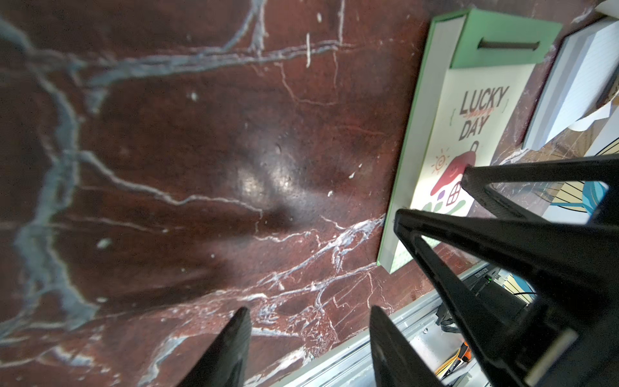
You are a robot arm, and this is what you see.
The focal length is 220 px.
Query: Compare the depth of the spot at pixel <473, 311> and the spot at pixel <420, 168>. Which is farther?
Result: the spot at pixel <420, 168>
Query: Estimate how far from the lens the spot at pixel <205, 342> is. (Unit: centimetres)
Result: 11.4 cm
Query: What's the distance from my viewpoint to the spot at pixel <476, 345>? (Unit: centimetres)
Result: 8.7 cm
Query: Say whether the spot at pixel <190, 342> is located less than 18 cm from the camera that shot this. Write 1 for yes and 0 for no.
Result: 1
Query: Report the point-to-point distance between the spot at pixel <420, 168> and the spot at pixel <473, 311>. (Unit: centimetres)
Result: 6.6 cm
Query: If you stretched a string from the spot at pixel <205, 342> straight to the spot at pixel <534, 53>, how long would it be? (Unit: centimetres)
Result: 23.4 cm
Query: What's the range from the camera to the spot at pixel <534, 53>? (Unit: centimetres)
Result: 12.2 cm
